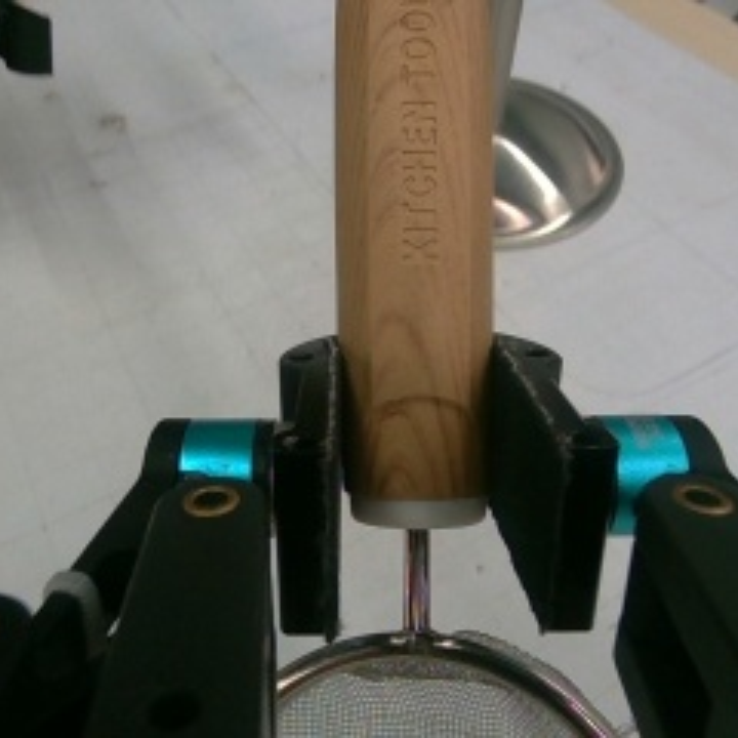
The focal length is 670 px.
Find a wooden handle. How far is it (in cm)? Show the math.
Position in the image: (416, 232)
Edges: (339, 264), (490, 264)
Span in the image = 490 - 339 = 151 px
True span ≈ 2.2 cm
Distance from the camera = focal length * true span / span in the image = 670 * 2.2 / 151 = 9.8 cm
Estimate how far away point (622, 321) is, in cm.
28.6
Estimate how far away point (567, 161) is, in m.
0.33
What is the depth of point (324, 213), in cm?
33.1
